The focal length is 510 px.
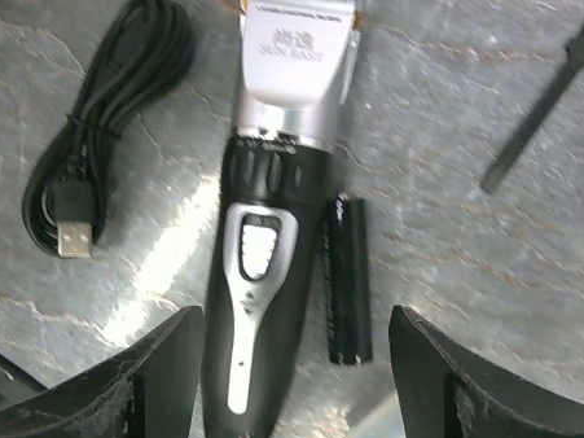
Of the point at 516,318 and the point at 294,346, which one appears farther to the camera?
the point at 516,318

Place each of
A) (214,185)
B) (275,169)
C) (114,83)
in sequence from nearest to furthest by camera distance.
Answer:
(275,169) → (114,83) → (214,185)

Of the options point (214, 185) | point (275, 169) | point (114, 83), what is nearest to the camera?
point (275, 169)

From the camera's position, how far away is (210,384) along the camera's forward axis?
0.599 ft

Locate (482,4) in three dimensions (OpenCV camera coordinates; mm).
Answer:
(76, -85, 203)

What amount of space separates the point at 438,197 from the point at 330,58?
0.235 ft

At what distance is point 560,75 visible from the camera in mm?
200

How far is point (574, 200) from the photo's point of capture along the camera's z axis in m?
0.202

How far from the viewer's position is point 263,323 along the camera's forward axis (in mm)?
174

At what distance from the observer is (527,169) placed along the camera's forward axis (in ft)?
0.667

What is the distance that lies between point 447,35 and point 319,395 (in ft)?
0.516

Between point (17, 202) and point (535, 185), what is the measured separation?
21.8cm

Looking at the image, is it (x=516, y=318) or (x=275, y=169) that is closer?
(x=275, y=169)

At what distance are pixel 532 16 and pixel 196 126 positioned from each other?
14.2cm

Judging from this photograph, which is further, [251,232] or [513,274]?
[513,274]

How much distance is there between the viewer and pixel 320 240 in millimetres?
199

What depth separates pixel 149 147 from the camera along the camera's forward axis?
21.5cm

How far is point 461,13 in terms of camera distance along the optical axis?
0.204 metres

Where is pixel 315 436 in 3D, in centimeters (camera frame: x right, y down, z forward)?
(1.0, 9.4, 21.3)

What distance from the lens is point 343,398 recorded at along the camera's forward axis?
212 millimetres

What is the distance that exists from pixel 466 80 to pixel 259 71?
8.6cm

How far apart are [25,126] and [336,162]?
0.437 ft

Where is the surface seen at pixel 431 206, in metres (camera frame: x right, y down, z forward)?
(0.057, -0.005, 0.207)
